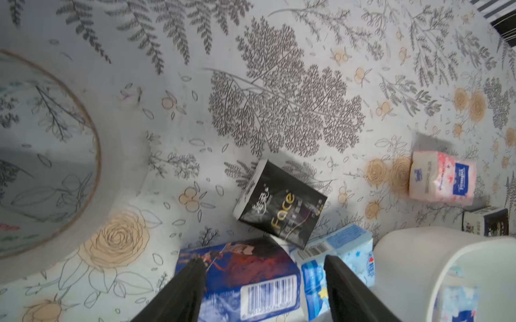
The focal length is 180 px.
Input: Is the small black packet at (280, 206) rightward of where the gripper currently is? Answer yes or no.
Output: Yes.
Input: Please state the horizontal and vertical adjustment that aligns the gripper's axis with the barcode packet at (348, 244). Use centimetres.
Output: Right by 7.6 cm; down by 4.2 cm.
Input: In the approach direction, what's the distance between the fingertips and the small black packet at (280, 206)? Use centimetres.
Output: 4.4 cm.
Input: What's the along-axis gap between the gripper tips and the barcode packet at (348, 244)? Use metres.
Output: 0.048 m.
